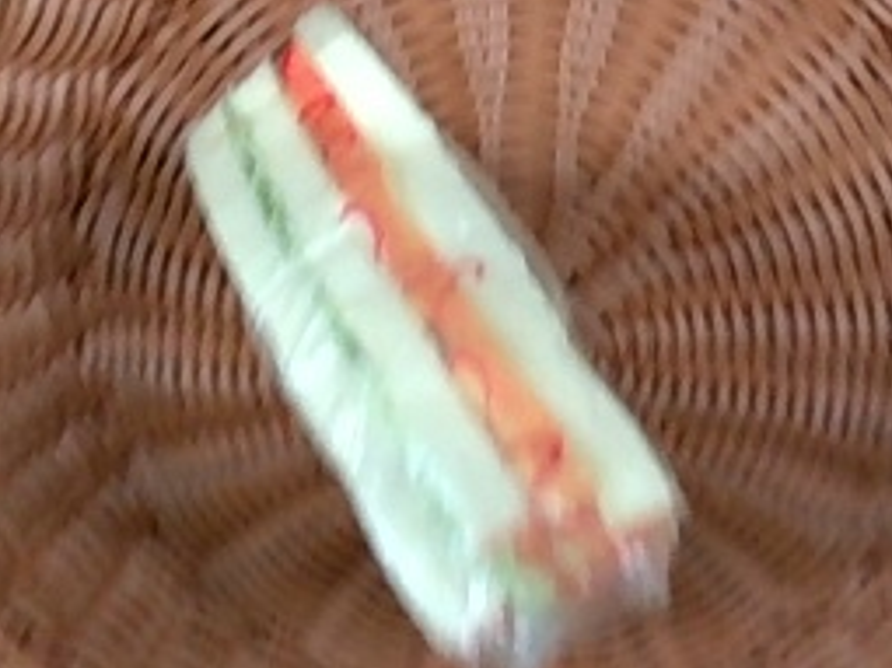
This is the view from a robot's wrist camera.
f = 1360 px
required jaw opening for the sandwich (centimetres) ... 5.3
